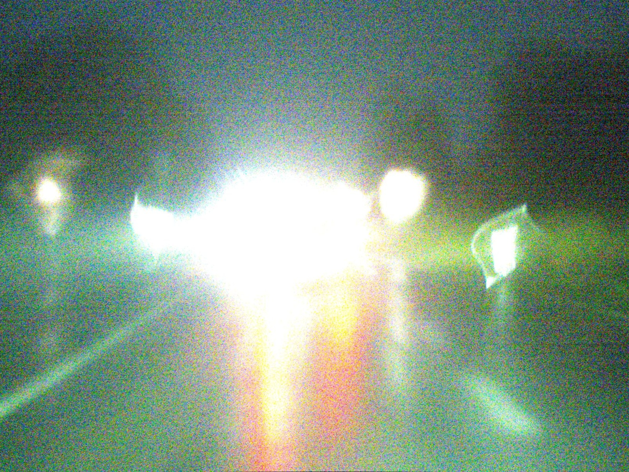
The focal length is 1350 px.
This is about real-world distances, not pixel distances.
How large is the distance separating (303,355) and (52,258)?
105ft

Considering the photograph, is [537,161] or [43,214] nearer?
[537,161]

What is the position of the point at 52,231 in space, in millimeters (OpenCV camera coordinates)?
(-10577, -177, 54322)

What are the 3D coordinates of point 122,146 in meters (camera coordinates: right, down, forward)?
(-7.77, -3.63, 54.68)

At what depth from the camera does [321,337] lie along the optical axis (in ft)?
79.6

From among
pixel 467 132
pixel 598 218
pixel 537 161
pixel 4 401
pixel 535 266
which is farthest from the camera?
pixel 467 132

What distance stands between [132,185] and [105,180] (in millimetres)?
1114

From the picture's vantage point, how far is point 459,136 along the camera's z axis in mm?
54004

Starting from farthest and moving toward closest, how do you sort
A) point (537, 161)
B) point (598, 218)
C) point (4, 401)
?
point (537, 161) > point (598, 218) > point (4, 401)

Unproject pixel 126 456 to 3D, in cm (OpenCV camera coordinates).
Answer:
(-114, 133, 819)

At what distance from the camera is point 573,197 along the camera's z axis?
45480 millimetres

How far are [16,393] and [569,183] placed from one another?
35561 mm

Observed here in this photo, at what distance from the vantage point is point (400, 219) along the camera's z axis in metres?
54.4

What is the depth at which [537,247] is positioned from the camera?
114 ft

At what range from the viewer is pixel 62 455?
8385 millimetres

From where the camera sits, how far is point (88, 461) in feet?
26.9

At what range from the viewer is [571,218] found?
44736 mm

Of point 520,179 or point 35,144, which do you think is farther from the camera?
point 35,144

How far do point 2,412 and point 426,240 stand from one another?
1760 inches

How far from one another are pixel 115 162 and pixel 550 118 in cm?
1796

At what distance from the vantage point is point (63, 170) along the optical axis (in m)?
54.3

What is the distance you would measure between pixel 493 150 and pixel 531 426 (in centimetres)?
4482

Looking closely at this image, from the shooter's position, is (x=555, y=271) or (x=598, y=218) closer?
(x=555, y=271)
